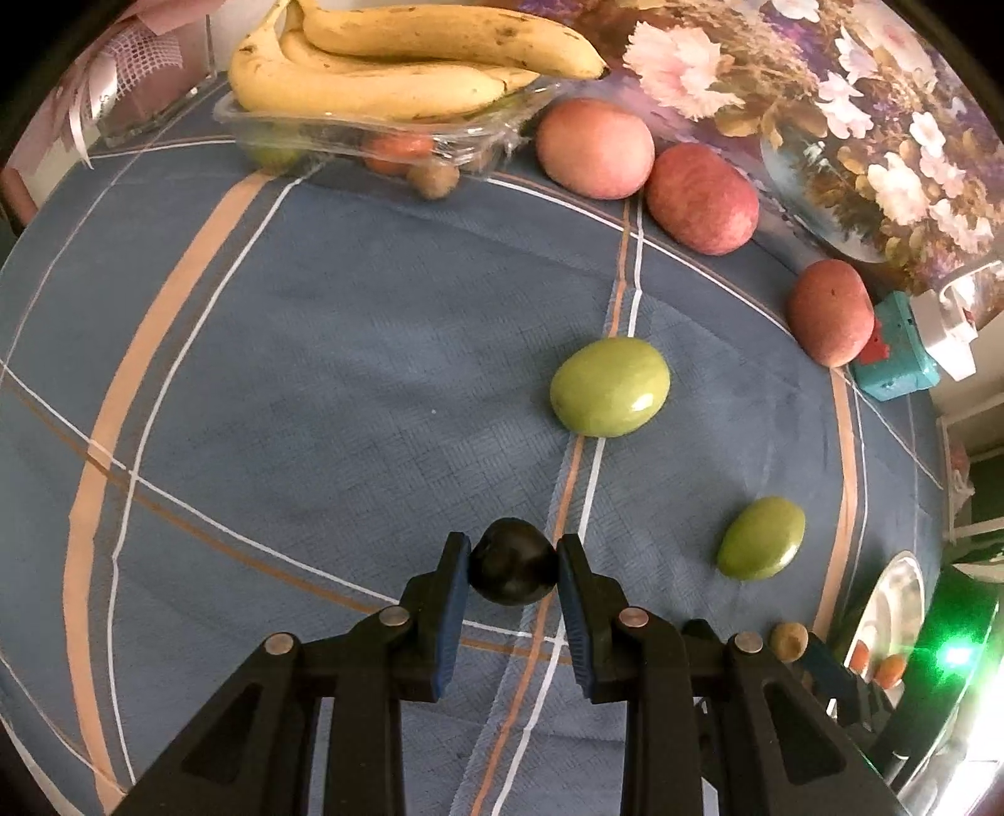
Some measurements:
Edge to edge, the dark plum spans 1.1 inches.
